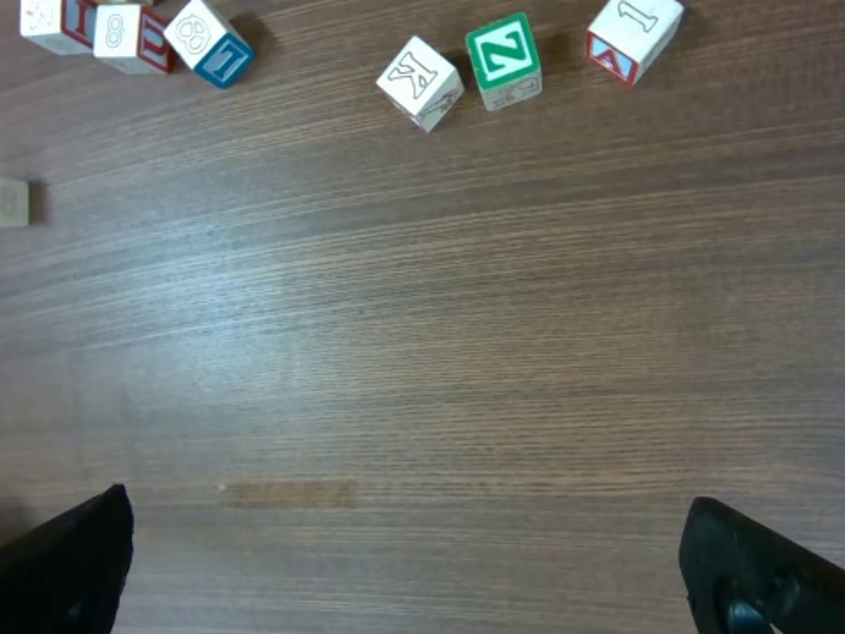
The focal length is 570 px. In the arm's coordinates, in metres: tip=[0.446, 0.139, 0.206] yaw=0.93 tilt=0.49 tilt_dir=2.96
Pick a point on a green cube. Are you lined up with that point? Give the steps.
Green cube: at (500, 43)
Where the gripper would land: (499, 384)
Error right in the picture: about 0.002 m
Error up in the picture: about 0.165 m
Picture right, in the arm's axes = (cos(yaw), sin(yaw)) = (cos(0.93), sin(0.93)) = (0.598, 0.802)
Picture up, in the arm's axes = (-sin(yaw), cos(yaw)) = (-0.802, 0.598)
Move = error right * picture right + error up * picture up = 0.002 * (0.598, 0.802) + 0.165 * (-0.802, 0.598) = (-0.131, 0.100) m
Goal = tip + move = (0.446, 0.139) + (-0.131, 0.100) = (0.315, 0.239) m
Distance to move = sqrt((-0.131)^2 + 0.100^2) = 0.165 m
Lined up (within 0.02 m)? 0.165 >= 0.02, so no
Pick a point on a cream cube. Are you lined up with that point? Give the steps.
Cream cube: at (421, 85)
Where the gripper would land: (499, 384)
Error right in the picture: about -0.036 m
Error up in the picture: about 0.149 m
Picture right, in the arm's axes = (cos(yaw), sin(yaw)) = (cos(0.93), sin(0.93)) = (0.598, 0.802)
Picture up, in the arm's axes = (-sin(yaw), cos(yaw)) = (-0.802, 0.598)
Move = error right * picture right + error up * picture up = -0.036 * (0.598, 0.802) + 0.149 * (-0.802, 0.598) = (-0.141, 0.060) m
Goal = tip + move = (0.446, 0.139) + (-0.141, 0.060) = (0.305, 0.199) m
Distance to move = sqrt((-0.141)^2 + 0.060^2) = 0.153 m
Lined up (within 0.02 m)? 0.153 >= 0.02, so no
